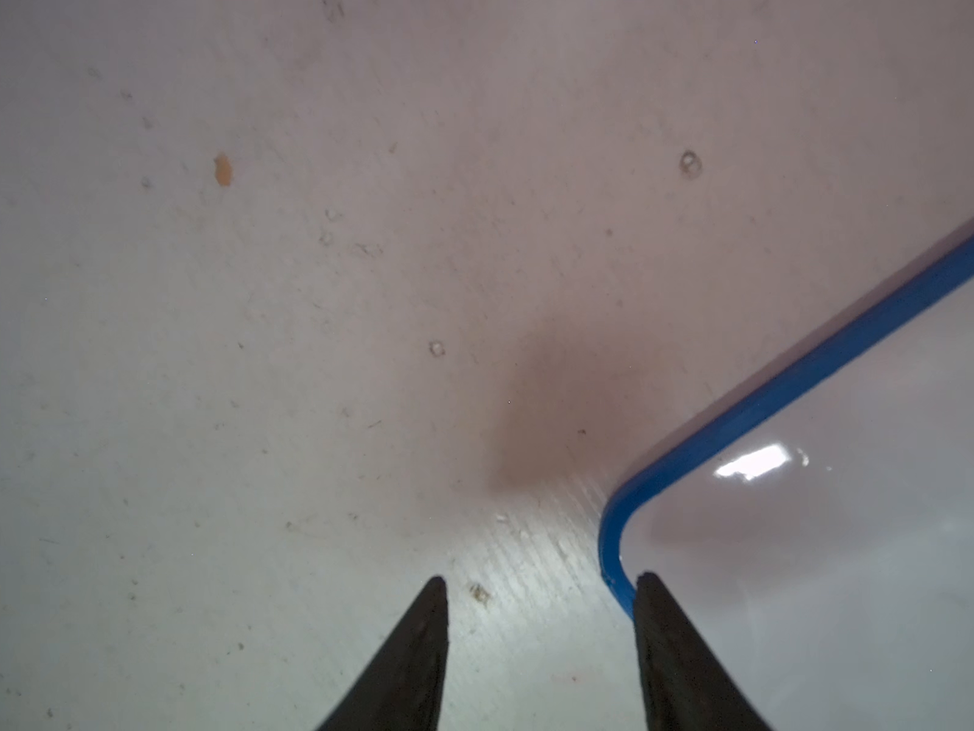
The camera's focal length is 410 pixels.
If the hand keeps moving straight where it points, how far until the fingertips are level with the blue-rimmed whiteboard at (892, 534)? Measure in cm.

1.4 cm

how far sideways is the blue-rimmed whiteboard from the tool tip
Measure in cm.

8.8 cm to the right

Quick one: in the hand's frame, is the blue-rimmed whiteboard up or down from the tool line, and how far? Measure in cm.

0.5 cm up

